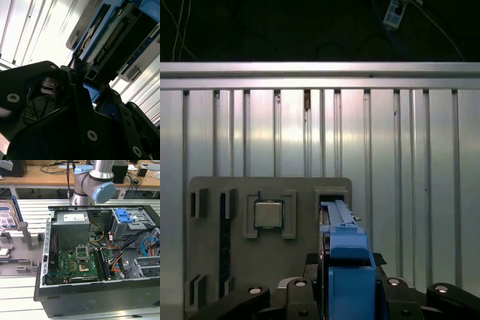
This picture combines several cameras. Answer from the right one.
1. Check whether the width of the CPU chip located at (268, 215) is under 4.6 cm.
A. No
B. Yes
B.
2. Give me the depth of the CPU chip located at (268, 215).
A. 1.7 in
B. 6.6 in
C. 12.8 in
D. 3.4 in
C.
